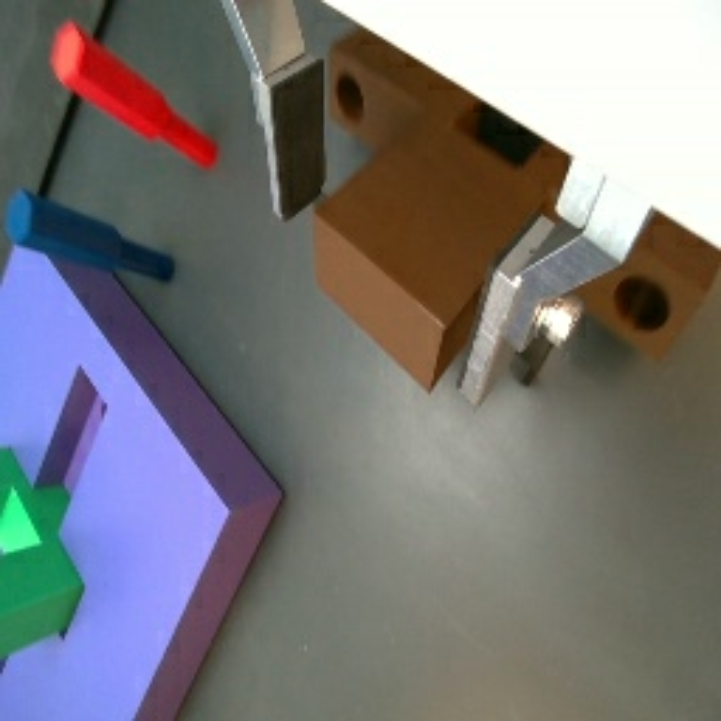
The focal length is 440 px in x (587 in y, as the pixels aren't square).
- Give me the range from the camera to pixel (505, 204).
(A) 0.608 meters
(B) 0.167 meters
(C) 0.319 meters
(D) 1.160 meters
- B
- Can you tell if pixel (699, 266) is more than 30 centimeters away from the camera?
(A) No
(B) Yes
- A
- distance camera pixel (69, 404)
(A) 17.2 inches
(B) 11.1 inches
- B
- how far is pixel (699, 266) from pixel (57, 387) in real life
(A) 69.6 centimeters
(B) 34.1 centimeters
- B
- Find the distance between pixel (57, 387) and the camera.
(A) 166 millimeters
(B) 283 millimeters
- B
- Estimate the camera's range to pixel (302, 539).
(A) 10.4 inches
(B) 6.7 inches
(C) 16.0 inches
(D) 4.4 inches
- A
